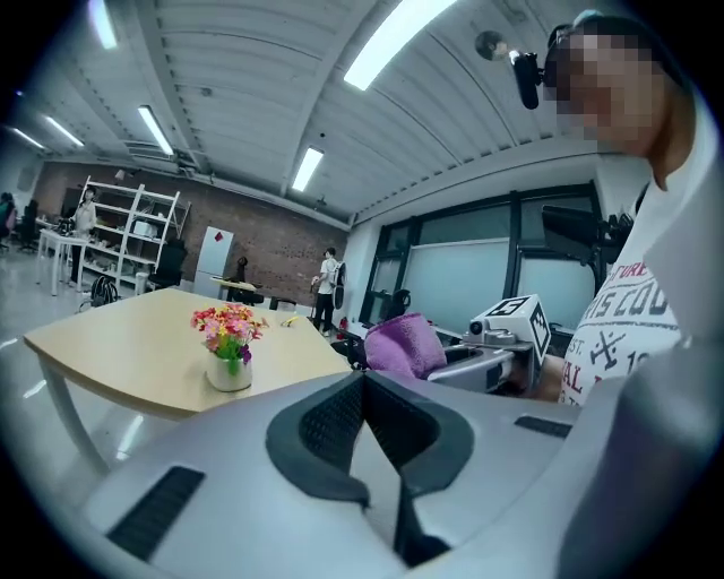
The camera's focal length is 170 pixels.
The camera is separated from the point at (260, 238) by 3530 millimetres.
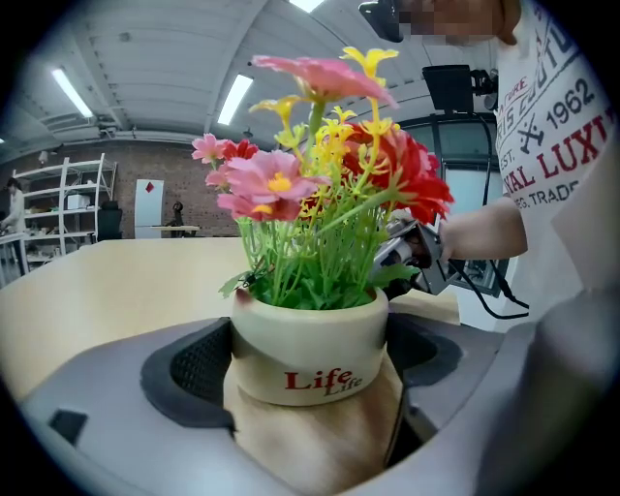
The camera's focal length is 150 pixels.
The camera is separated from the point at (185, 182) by 2547 millimetres.
